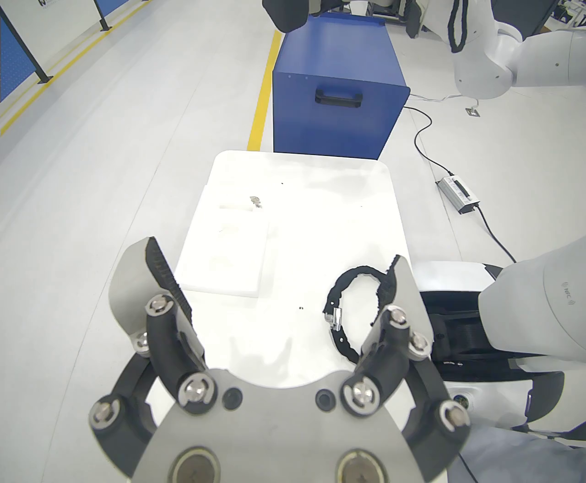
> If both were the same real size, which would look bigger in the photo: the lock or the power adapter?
the lock
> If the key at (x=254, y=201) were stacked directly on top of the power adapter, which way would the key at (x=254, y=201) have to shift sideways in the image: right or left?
right
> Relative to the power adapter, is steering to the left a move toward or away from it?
away from
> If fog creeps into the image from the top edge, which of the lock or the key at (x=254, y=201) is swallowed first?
the key
